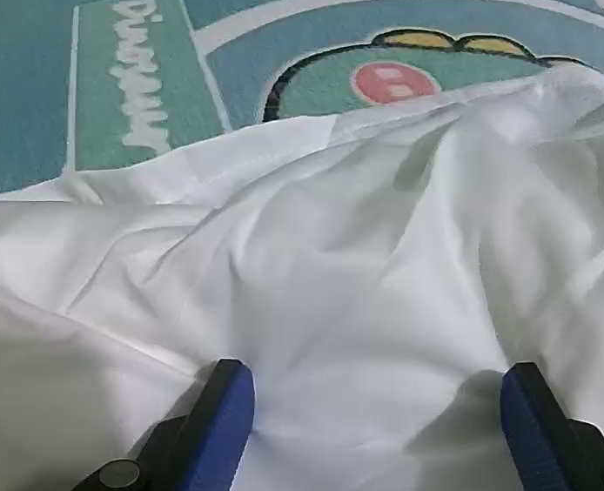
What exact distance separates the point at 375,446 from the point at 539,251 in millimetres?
62

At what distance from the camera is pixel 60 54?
0.757ft

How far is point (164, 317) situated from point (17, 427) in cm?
4.6

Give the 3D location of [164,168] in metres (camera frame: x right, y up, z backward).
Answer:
(-0.043, 0.023, -0.162)

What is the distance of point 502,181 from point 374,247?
4.3cm

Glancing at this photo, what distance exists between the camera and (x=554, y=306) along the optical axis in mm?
116

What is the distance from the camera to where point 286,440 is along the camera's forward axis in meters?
0.11

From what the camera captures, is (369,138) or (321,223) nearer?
(321,223)

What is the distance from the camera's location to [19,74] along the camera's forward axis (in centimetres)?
22.0

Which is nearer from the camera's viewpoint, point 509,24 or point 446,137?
point 446,137

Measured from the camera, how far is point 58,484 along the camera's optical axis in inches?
3.91

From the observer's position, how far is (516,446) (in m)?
0.10

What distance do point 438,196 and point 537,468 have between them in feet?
0.25

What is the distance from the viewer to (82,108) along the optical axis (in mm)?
203

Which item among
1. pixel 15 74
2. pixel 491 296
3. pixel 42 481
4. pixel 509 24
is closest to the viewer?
pixel 42 481

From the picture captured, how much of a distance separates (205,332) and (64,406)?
38 millimetres

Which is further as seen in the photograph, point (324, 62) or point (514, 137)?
point (324, 62)

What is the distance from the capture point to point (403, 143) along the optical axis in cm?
15.5

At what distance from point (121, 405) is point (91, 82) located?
15.7 cm

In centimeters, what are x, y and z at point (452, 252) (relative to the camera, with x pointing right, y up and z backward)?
(3.7, -0.2, -12.8)

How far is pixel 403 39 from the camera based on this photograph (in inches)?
9.43

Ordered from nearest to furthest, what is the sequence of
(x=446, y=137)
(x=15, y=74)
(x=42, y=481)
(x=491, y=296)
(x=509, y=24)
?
(x=42, y=481)
(x=491, y=296)
(x=446, y=137)
(x=15, y=74)
(x=509, y=24)

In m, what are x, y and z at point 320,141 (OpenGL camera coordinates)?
(0.006, 0.034, -0.175)
